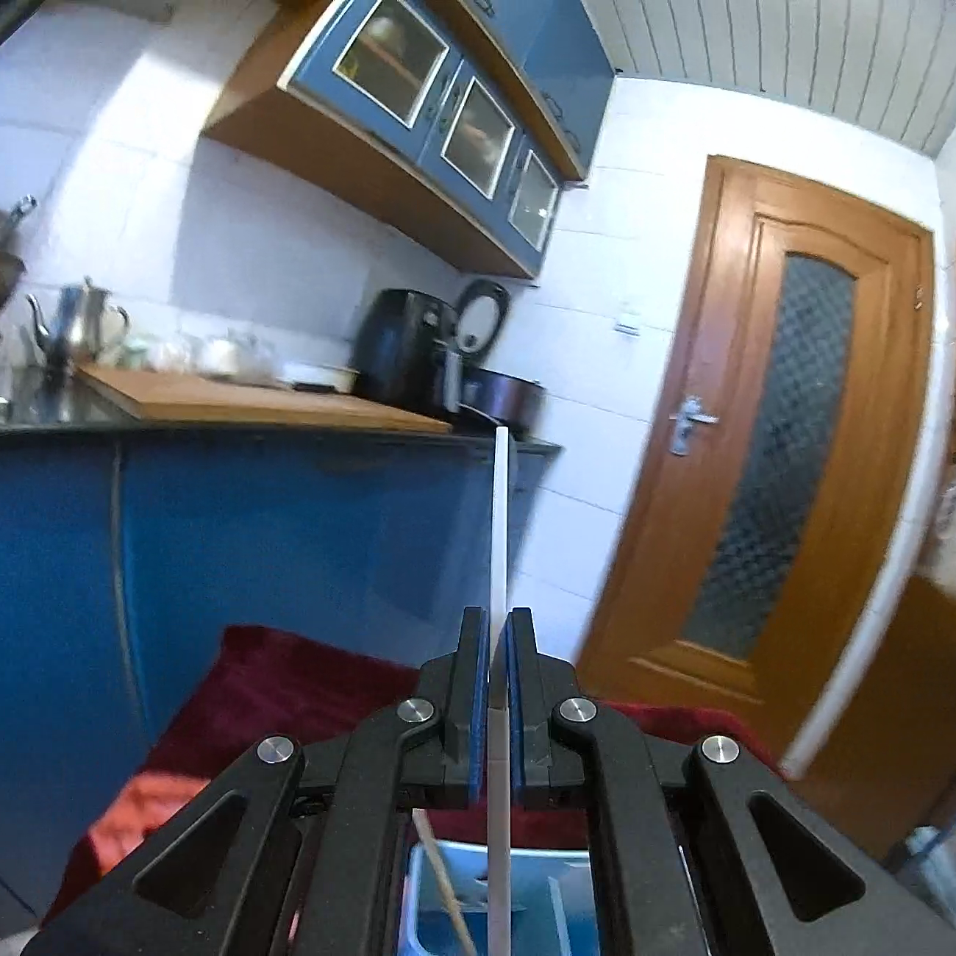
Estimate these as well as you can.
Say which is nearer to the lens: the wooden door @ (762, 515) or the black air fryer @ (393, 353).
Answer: black air fryer
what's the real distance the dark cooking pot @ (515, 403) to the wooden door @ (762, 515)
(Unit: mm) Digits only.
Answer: 803
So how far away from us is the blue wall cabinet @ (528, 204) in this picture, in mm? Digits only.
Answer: 1176
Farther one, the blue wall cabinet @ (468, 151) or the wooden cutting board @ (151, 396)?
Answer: blue wall cabinet
